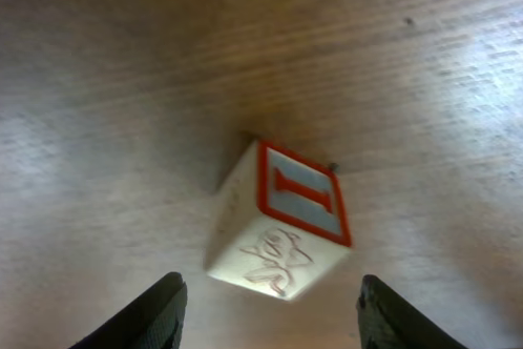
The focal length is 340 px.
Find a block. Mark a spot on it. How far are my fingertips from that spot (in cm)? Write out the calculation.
Where the fingertips would meet: pixel (269, 291), depth ≈ 9.5 cm
Block: pixel (280, 242), depth ≈ 8.4 cm
Forward = object depth - fingertip depth = 8.4 - 9.5 = -1.1 cm
Right of the fingertips ≈ 0.3 cm
Down from the fingertips ≈ -1.6 cm
Distance = √(forward² + right² + down²) = √((-1.1)² + 0.3² + (-1.6)²) = 2.0 cm
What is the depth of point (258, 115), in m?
0.10
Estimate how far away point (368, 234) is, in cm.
13.0
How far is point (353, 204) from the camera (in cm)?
11.9
